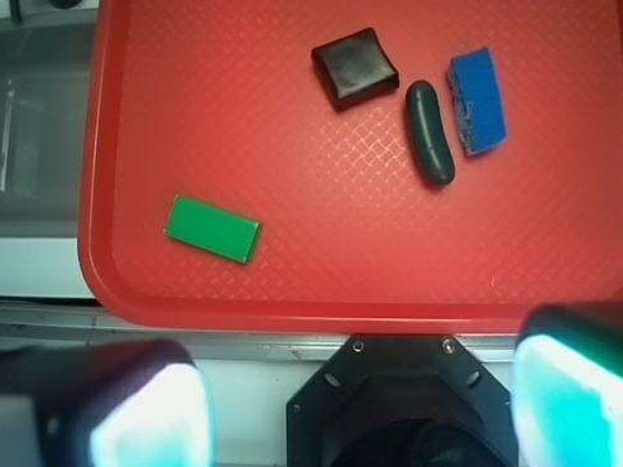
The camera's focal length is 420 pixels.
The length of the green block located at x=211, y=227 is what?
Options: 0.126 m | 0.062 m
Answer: 0.062 m
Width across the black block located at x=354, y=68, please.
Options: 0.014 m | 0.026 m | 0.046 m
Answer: 0.046 m
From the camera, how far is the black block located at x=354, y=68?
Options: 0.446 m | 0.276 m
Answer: 0.276 m
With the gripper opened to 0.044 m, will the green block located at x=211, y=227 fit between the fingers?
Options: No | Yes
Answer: Yes
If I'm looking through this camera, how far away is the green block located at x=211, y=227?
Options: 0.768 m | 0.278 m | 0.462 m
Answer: 0.278 m
